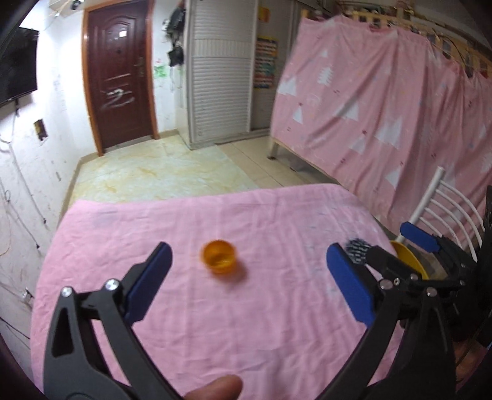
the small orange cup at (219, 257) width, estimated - 0.04 meters
